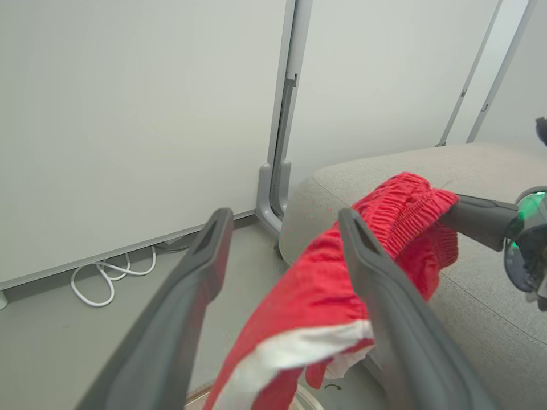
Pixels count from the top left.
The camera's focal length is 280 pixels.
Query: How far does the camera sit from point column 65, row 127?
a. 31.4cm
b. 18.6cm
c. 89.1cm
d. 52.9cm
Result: d
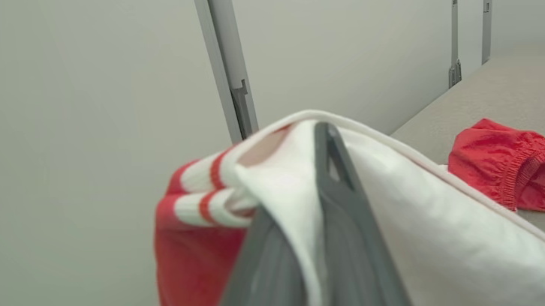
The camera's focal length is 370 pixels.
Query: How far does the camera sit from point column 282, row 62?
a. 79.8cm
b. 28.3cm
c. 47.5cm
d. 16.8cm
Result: a
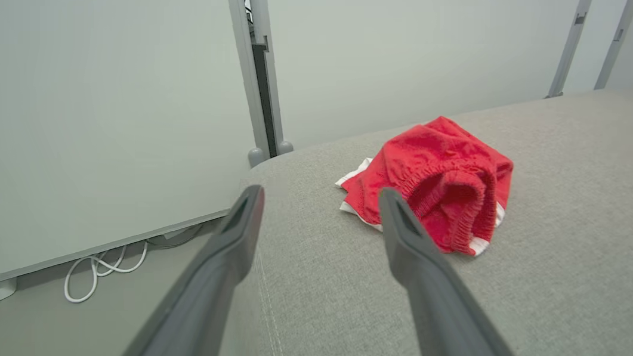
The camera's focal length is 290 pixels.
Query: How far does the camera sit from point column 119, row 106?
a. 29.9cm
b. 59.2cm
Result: b
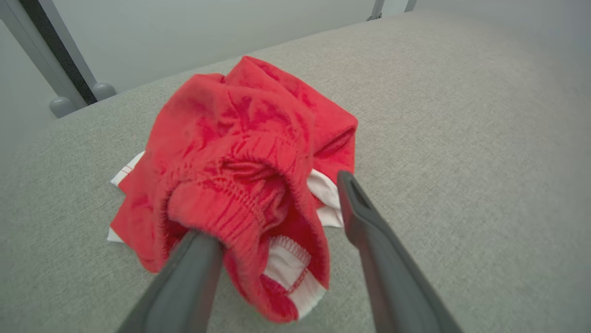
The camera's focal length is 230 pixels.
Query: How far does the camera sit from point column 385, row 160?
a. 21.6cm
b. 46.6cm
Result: a
